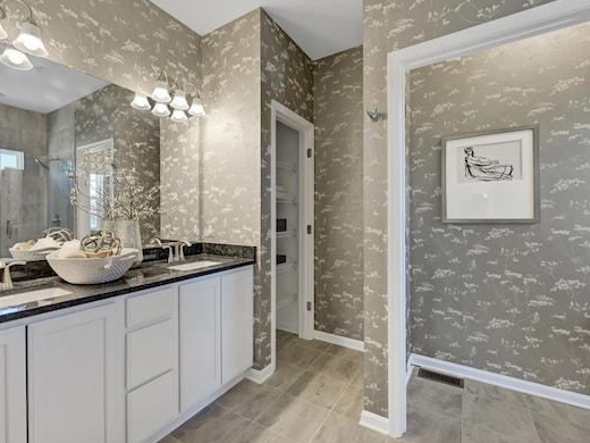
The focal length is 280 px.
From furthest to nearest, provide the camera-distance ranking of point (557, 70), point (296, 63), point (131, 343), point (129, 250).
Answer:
point (296, 63) > point (557, 70) > point (129, 250) > point (131, 343)

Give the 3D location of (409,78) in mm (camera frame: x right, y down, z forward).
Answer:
(927, -1188, 2418)

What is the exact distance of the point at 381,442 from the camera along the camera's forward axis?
5.38 feet

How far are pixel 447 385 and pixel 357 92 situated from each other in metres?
2.52

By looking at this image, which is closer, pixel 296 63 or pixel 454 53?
pixel 454 53

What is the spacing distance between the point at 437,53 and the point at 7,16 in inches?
87.7

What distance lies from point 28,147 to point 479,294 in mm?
3130

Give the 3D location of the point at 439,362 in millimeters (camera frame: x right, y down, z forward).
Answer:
(1147, 1141, 2412)

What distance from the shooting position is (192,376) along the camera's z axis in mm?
1651

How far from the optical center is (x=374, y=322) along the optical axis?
5.72 ft

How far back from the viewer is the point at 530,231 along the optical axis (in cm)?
213

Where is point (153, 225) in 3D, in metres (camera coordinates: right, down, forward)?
(-1.11, 0.03, 2.08)

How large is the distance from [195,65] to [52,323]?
86.2 inches

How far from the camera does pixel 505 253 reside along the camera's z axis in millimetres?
2201

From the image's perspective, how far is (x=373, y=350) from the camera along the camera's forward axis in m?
1.75

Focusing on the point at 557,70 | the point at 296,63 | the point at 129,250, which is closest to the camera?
the point at 129,250

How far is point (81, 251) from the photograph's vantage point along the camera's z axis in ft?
4.51

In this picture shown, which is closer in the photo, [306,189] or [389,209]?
[389,209]

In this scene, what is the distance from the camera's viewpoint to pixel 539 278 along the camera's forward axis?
2.11m

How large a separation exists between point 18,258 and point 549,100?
11.2 ft

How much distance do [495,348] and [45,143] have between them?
330 centimetres

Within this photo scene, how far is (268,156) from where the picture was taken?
2.21 metres
